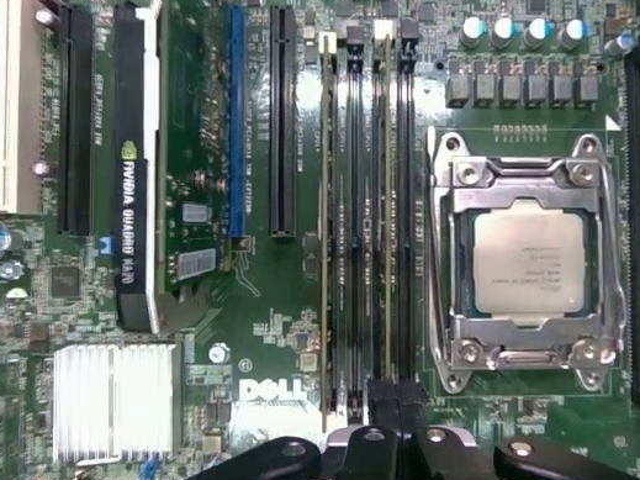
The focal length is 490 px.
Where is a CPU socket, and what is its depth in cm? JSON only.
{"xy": [528, 258], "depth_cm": 18.9}
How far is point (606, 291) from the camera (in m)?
0.193
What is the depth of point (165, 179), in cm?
12.5
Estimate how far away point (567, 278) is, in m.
0.189
